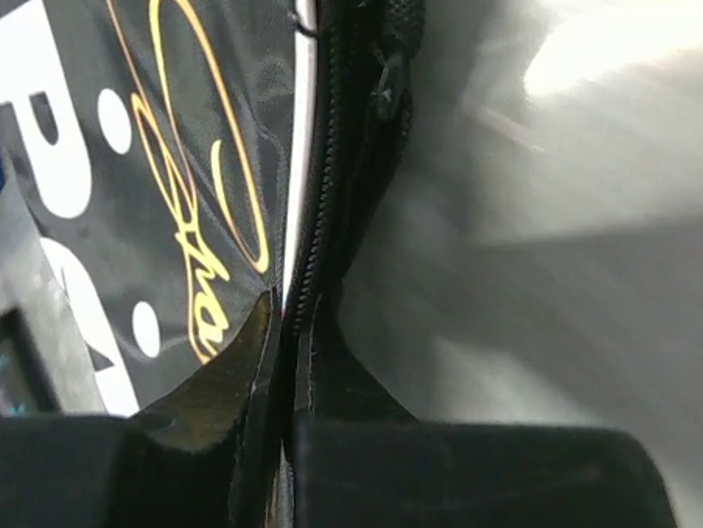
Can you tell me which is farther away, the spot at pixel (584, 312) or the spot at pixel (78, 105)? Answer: the spot at pixel (78, 105)
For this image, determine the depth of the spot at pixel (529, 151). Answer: 109 millimeters
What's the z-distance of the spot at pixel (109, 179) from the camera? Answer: 210 millimeters
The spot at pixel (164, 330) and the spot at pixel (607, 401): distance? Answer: 148 millimeters
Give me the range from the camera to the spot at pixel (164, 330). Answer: 213 millimeters
